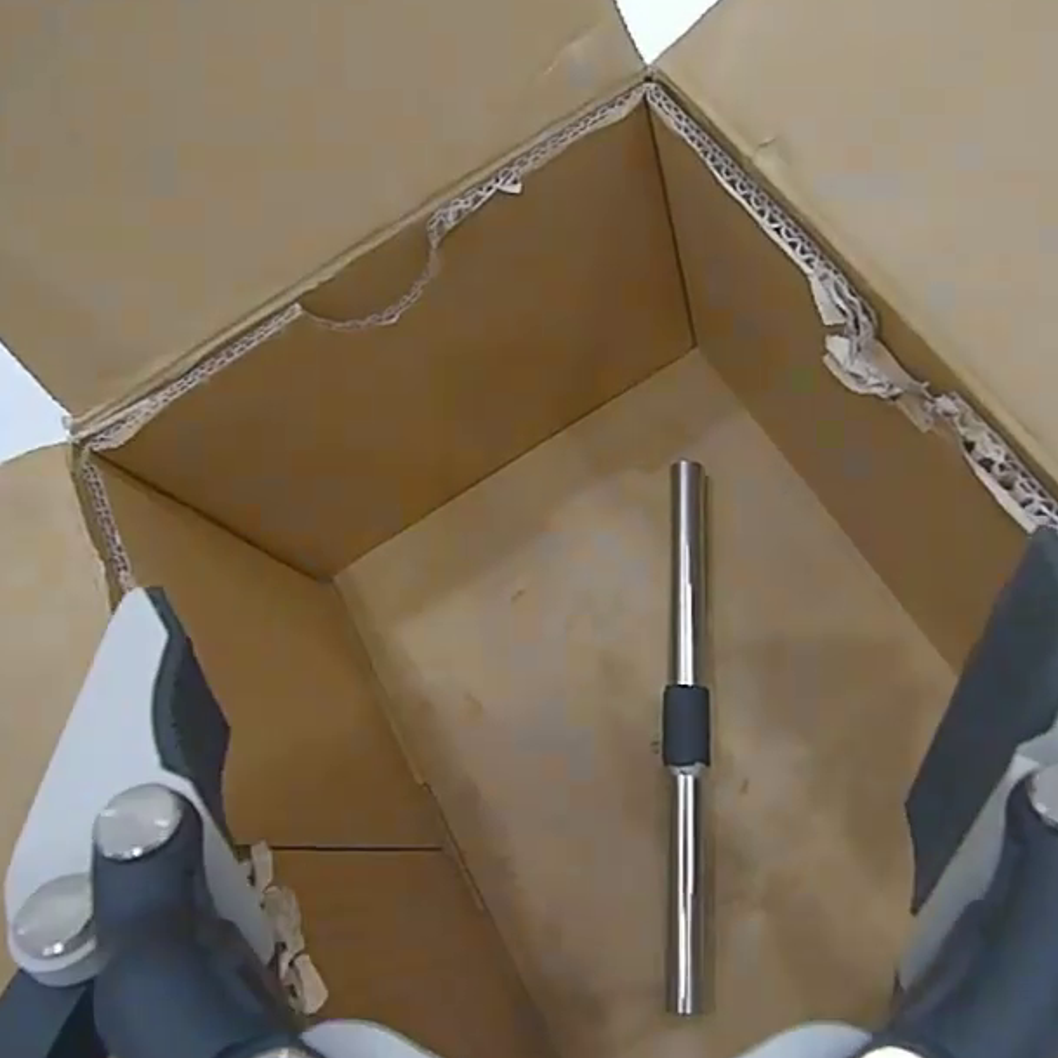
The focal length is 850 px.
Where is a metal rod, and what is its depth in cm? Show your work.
Location: (685, 697)
Edges: (680, 461), (691, 1015)
Apparent span = sqrt((691 - 680)^2 + (1015 - 461)^2) = 554 px
Actual span: about 21.7 cm
Distance from the camera = focal length * actual span / apparent span = 850 * 21.7 / 554 = 33.3 cm
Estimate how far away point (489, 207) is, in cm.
28.4
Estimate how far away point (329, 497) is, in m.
0.360
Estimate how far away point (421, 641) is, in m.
0.392
